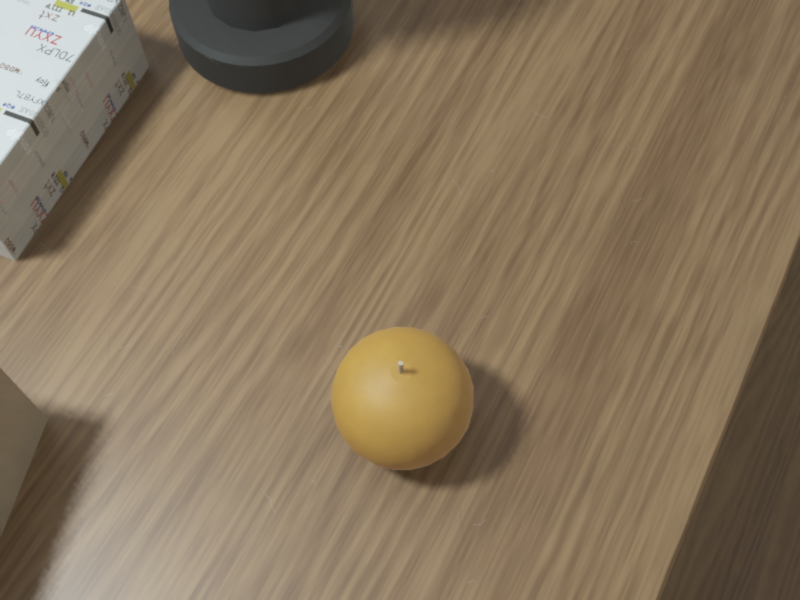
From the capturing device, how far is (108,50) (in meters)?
0.625

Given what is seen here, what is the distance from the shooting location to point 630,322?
581mm

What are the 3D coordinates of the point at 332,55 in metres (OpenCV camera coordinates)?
(-0.045, -0.162, 0.662)

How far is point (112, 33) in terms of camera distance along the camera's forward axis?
0.623 m

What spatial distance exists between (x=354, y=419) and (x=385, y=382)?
0.025 meters

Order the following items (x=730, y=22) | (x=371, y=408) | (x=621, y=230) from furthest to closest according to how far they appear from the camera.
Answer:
1. (x=730, y=22)
2. (x=621, y=230)
3. (x=371, y=408)

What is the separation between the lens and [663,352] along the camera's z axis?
0.572 m

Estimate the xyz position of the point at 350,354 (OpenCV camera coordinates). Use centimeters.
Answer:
(-2.5, 2.8, 51.5)

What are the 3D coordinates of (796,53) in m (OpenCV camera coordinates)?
(0.266, -0.165, 0.671)

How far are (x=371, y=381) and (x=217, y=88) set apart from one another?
0.897ft

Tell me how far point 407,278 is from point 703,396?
0.598 ft

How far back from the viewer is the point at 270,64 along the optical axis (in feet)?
2.090

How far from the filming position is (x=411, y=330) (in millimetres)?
517

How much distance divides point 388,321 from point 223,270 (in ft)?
0.347

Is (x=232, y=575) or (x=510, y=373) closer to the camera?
(x=232, y=575)

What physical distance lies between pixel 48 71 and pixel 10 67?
0.93 inches

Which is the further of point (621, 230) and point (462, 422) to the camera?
point (621, 230)

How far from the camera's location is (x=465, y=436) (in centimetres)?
55.1

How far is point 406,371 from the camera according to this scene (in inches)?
19.49

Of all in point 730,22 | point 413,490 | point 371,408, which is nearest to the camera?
point 371,408

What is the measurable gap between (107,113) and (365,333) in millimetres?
230

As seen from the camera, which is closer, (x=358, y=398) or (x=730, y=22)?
(x=358, y=398)

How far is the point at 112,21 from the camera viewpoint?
0.618 metres
